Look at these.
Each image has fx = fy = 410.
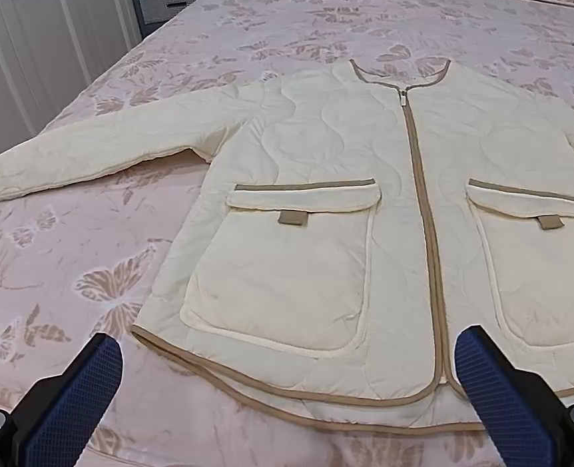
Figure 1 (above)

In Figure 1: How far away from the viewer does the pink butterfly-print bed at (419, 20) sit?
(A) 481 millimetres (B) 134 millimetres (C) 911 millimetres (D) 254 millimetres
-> (C) 911 millimetres
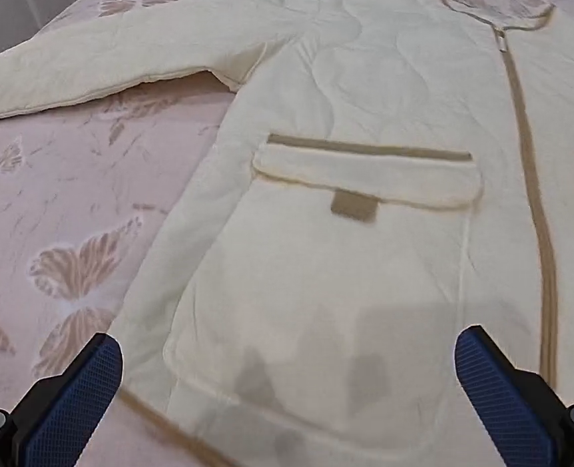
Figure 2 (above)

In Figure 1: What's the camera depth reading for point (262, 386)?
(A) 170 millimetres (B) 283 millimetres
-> (B) 283 millimetres
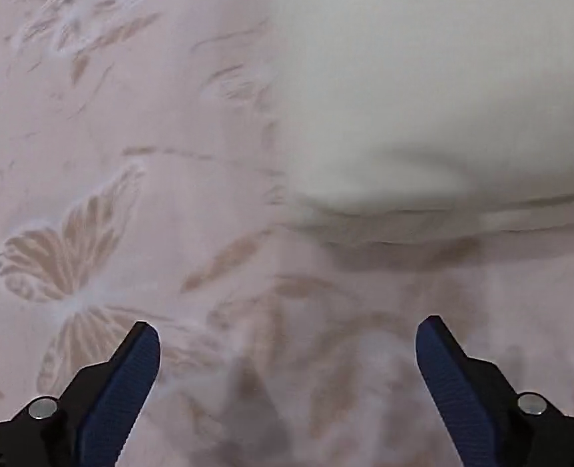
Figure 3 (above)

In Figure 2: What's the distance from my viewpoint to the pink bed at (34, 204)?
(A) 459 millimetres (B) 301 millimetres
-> (B) 301 millimetres
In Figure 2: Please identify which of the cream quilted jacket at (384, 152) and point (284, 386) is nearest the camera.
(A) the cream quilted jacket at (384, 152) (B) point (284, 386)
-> (B) point (284, 386)
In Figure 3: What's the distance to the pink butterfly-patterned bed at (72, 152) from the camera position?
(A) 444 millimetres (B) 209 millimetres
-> (B) 209 millimetres
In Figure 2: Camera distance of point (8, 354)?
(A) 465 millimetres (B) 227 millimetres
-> (B) 227 millimetres
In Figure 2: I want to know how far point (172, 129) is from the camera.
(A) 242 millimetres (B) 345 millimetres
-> (B) 345 millimetres
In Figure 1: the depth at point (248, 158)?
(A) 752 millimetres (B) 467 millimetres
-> (B) 467 millimetres
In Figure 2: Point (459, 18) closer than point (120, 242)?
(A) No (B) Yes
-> (A) No
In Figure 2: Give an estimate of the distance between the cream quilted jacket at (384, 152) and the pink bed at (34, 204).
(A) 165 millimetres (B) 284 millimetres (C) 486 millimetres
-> (B) 284 millimetres
